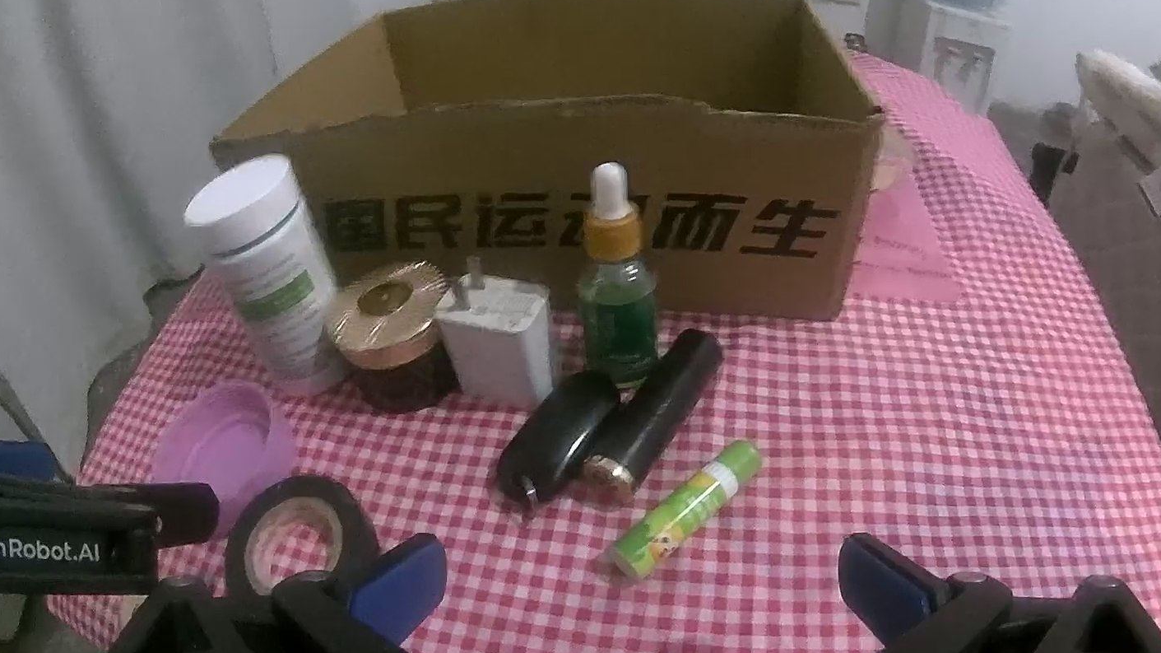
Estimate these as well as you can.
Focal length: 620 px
Prompt: Centring the white bottle @ [248, 219] horizontally in the frame: does it need to travel right or left?
Response: right

Prompt: Someone wants to drag the purple round container @ [230, 439] to the dropper bottle @ [619, 309]. Do they drag it right or left in the picture?
Response: right

Prompt: To get to the purple round container @ [230, 439] in this view, which way must the cardboard box @ [445, 133] slide, left or right?
Response: left

Prompt: Which vertical direction in the frame gets the purple round container @ [230, 439] over to the white bottle @ [248, 219]?
Response: up

Prompt: Do you think the dropper bottle @ [619, 309] is narrow enough for the gripper fingers if they open to 5 cm? True or false?
Response: true

Prompt: Answer down or up: on screen, which way is the cardboard box @ [445, 133] from the dropper bottle @ [619, 309]?
Response: up

